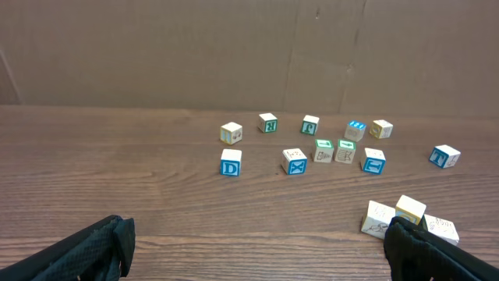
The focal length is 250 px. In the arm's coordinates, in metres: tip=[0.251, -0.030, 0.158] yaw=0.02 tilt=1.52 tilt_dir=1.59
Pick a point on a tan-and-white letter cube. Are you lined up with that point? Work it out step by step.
Tan-and-white letter cube: at (231, 129)
Where the gripper would land if lowered vertically: below the image
Offset right in the image ≈ -0.026 m
Offset up in the image ≈ 0.350 m
Image right, in the arm's axes = (cos(yaw), sin(yaw)) = (cos(0.02), sin(0.02)) = (1.000, 0.020)
Image up, in the arm's axes = (-sin(yaw), cos(yaw)) = (-0.020, 1.000)
Move = offset right × image right + offset up × image up = -0.026 × (1.000, 0.020) + 0.350 × (-0.020, 1.000) = (-0.033, 0.349) m
Target = tip + move = (0.251, -0.030) + (-0.033, 0.349) = (0.218, 0.319) m
Distance to move = √((-0.033)² + 0.349²) = 0.351 m
Lined up (within 0.02 m)? 0.351 ≥ 0.02, so no
